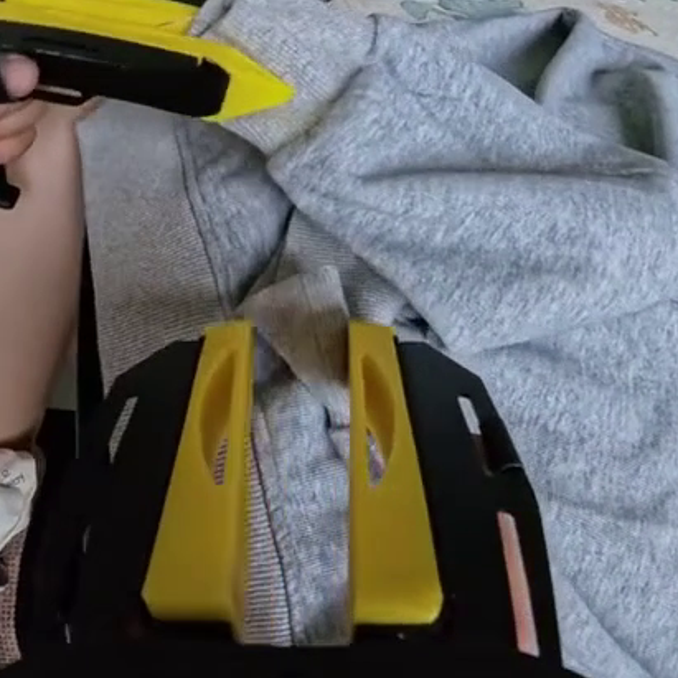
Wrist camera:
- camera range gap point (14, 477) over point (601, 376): 0.07 metres
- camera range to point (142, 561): 0.06 metres
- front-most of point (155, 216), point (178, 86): Point (178, 86)
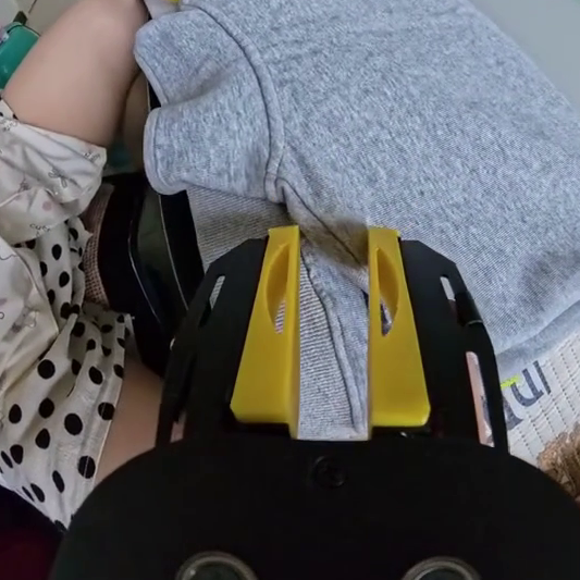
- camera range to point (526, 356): 0.20 metres
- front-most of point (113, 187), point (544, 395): Point (544, 395)
